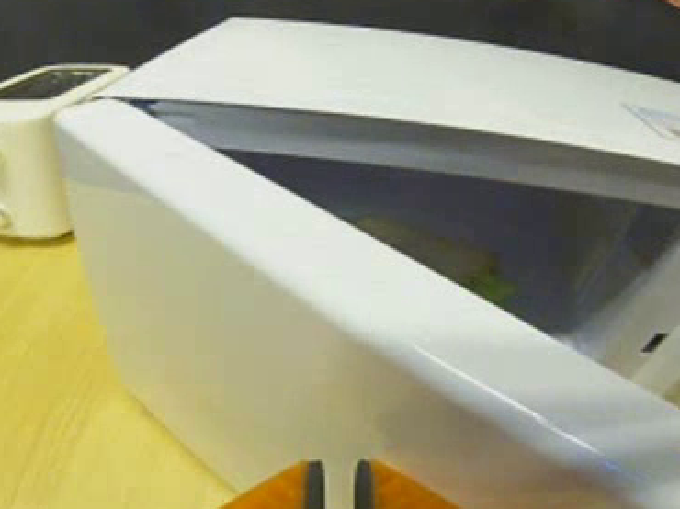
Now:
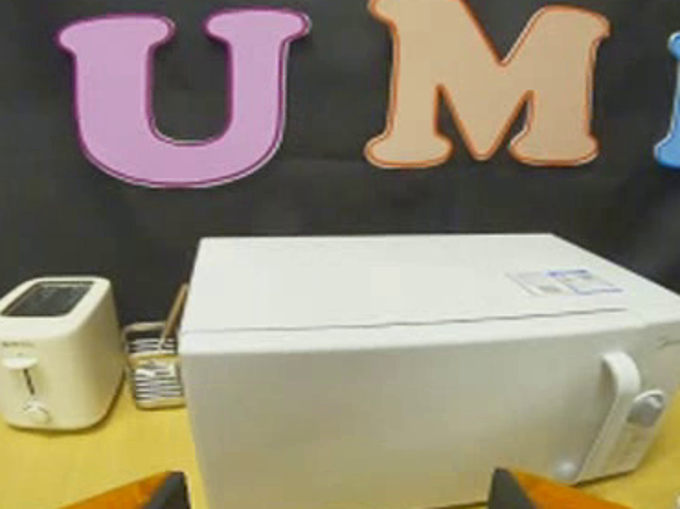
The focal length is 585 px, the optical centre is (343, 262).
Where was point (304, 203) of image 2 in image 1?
[382, 0]
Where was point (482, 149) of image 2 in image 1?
out of view
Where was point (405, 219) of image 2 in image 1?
[507, 34]
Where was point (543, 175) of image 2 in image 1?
out of view
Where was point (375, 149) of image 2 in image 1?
out of view
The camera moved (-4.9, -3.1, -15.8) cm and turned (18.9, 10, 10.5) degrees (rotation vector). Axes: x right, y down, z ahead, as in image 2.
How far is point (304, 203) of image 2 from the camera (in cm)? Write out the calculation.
In image 1: (382, 0)
Lens distortion: too large to triangulate
Depth ≈ 76.7 cm
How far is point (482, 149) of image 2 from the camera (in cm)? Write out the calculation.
In image 1: out of view, so can't triangulate
Depth ≈ 78.1 cm
